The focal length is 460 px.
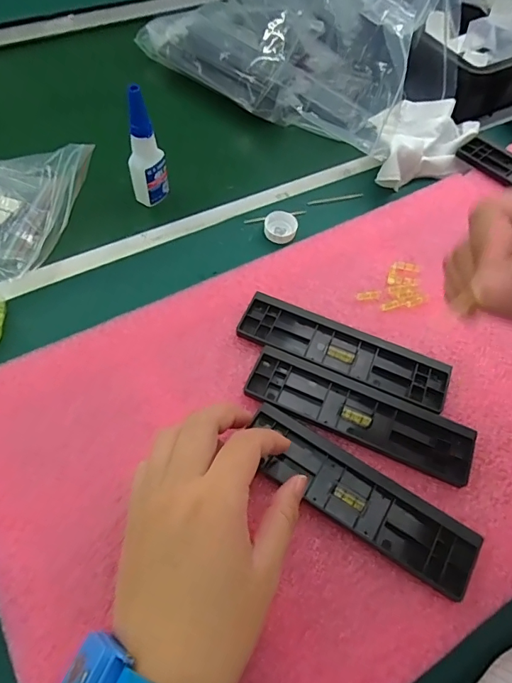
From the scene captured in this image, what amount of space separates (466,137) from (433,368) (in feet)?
0.97

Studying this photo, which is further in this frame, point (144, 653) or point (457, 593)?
point (457, 593)

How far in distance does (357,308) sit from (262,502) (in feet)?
0.57

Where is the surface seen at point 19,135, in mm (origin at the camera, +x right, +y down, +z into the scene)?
(-288, -250, 554)

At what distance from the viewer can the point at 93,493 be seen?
289 mm

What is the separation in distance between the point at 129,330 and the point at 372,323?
0.630 ft

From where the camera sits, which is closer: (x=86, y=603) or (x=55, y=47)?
(x=86, y=603)

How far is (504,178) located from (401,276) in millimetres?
184

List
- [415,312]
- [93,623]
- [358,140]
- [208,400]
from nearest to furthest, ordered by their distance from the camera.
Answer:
[93,623] < [208,400] < [415,312] < [358,140]

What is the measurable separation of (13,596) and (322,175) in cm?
44.6

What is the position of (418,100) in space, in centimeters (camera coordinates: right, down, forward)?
(18.4, -27.4, 51.8)

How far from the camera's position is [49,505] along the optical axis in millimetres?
282

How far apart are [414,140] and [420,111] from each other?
7.2 centimetres

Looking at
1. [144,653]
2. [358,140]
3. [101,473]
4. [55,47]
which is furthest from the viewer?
[55,47]

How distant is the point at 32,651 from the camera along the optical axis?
0.24 m

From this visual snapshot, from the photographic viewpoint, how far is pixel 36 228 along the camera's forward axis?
406mm

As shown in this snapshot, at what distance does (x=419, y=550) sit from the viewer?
274 millimetres

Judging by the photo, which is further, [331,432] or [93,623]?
[331,432]

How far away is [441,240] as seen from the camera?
1.363ft

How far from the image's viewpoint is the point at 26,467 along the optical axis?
0.29 m

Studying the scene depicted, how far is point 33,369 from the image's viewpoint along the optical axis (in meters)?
0.33

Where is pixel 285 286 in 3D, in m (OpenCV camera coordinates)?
(0.025, -0.046, 0.380)

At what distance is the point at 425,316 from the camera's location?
373 mm
